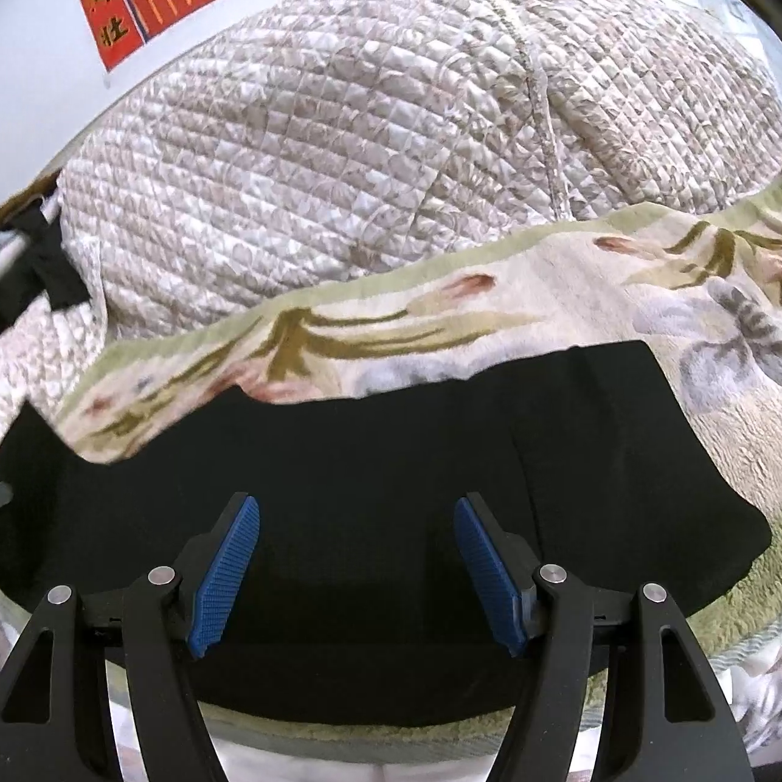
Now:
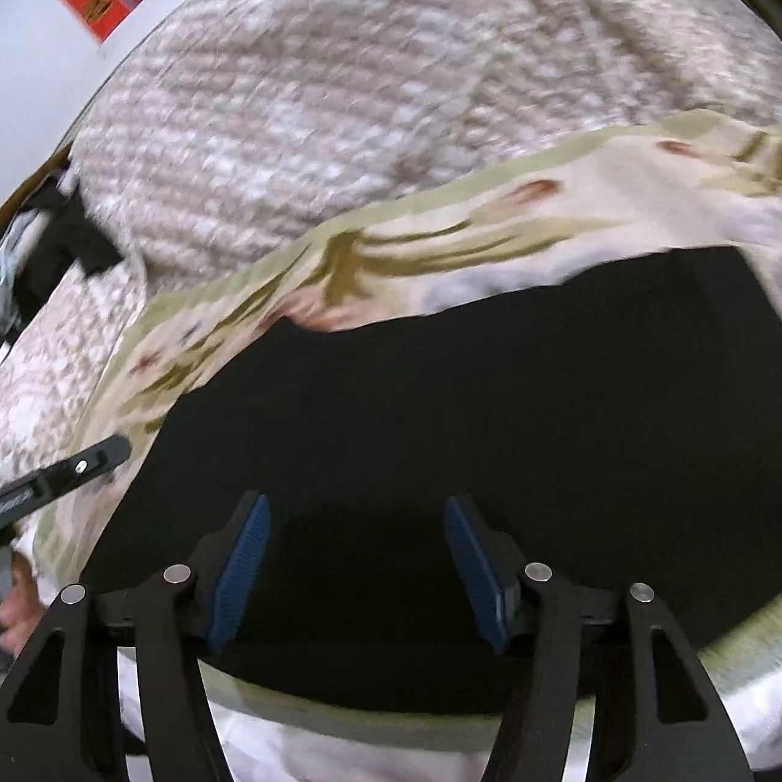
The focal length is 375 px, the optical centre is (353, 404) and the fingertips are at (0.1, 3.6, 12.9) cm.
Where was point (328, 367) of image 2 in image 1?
[268, 434]
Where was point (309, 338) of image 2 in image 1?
[252, 407]
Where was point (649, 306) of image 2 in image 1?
[551, 397]
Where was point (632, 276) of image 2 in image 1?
[534, 372]
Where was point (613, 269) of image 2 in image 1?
[517, 366]
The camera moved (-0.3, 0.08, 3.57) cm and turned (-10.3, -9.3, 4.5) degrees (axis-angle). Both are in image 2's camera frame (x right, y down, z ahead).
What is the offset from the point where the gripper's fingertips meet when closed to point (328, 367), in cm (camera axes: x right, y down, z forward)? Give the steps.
In image 1: (268, 434)
Lens distortion: small
With the camera's turn undone = (268, 434) rotated by (10.3, 9.3, -4.5) degrees = (330, 370)
Disparity in y = 370 − 367 = 3 px, too small to triangulate
Estimated depth ≈ 22.2 cm
Right of the camera = (x − centre x) × depth ÷ focal length = (328 − 353) × 22.2 ÷ 375 = -1.5 cm
Down from the camera = (y − centre y) × depth ÷ focal length = (367 − 404) × 22.2 ÷ 375 = -2.2 cm
From the fingertips = (right, down, depth) − fingertips = (-1.5, -2.2, 22.2) − (0.1, 3.6, 12.9) = (-1.6, -5.8, 9.3) cm
Between the fingers? no
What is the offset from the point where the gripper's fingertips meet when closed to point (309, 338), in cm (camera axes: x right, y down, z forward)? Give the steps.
In image 1: (252, 407)
Lens distortion: small
With the camera's turn undone = (252, 407) rotated by (10.3, 9.3, -4.5) degrees = (312, 345)
Disparity in y = 345 − 338 = 7 px, too small to triangulate
Estimated depth ≈ 25.2 cm
Right of the camera = (x − centre x) × depth ÷ focal length = (309 − 353) × 25.2 ÷ 375 = -3.0 cm
Down from the camera = (y − centre y) × depth ÷ focal length = (338 − 404) × 25.2 ÷ 375 = -4.4 cm
From the fingertips = (right, down, depth) − fingertips = (-3.0, -4.4, 25.2) − (0.1, 3.6, 12.9) = (-3.1, -8.0, 12.3) cm
Between the fingers? no
